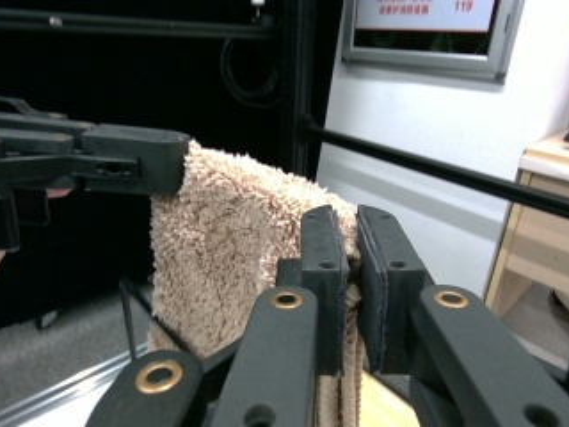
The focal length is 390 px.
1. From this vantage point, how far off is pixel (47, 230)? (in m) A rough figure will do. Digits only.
1.30
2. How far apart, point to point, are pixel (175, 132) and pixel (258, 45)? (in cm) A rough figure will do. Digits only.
131
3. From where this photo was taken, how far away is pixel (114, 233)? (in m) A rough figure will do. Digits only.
1.45
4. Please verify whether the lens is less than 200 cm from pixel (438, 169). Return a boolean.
true
